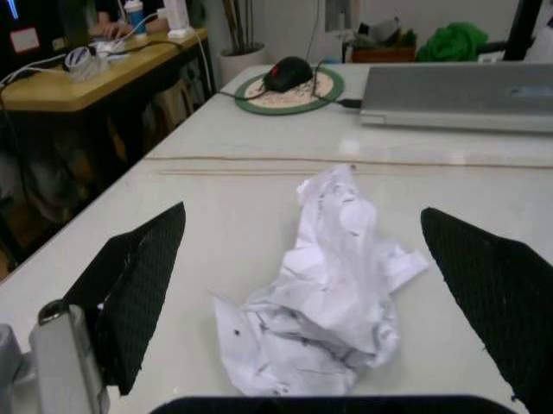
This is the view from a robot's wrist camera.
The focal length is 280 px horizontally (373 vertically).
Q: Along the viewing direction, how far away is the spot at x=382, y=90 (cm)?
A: 45.5 centimeters
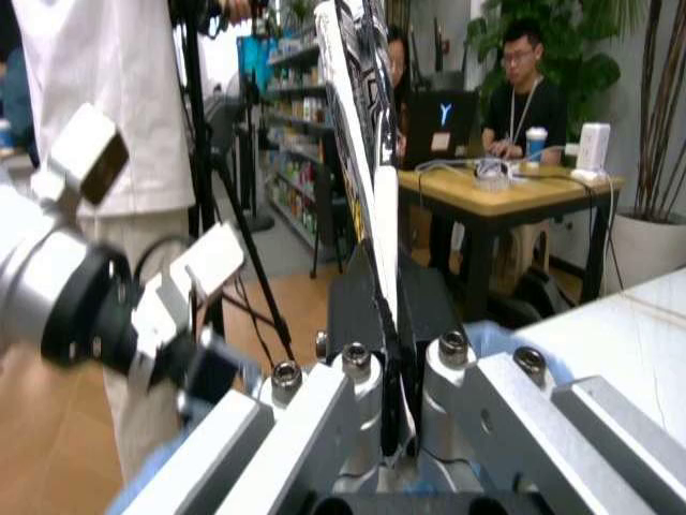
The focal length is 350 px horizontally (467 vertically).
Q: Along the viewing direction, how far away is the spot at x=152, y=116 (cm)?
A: 75.1 centimeters
